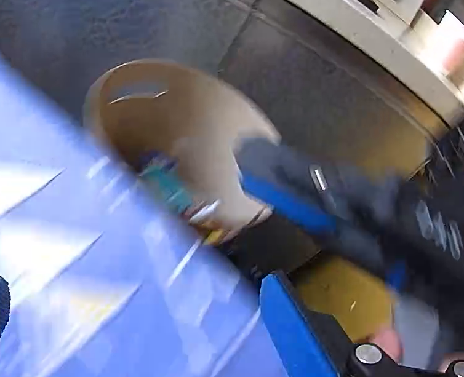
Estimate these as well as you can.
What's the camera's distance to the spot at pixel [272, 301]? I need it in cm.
11.2 centimeters
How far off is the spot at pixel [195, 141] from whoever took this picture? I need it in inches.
18.9 inches
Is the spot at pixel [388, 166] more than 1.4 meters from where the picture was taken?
No
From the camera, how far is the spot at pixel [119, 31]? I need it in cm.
48.1 centimeters
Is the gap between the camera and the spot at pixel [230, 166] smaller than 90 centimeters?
Yes
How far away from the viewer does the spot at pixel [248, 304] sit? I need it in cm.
23.3 centimeters
